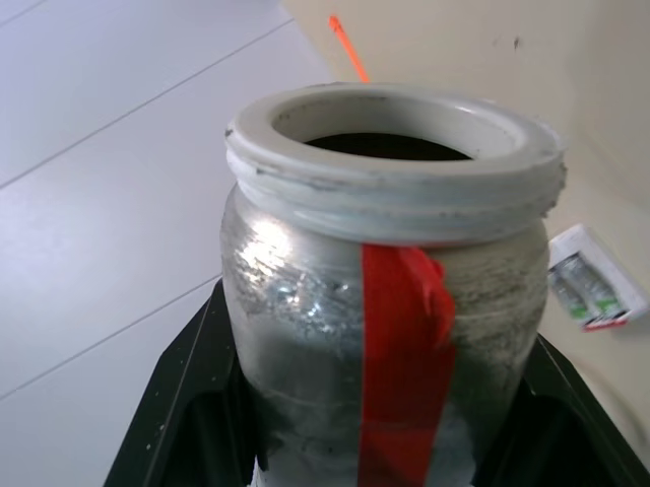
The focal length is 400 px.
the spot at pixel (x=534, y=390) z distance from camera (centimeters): 6
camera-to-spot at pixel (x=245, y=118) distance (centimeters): 6
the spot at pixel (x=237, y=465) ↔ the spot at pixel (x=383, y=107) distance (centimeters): 6
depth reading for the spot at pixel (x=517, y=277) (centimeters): 6
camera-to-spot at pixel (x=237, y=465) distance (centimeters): 6
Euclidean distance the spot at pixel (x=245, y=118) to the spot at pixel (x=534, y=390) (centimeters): 6
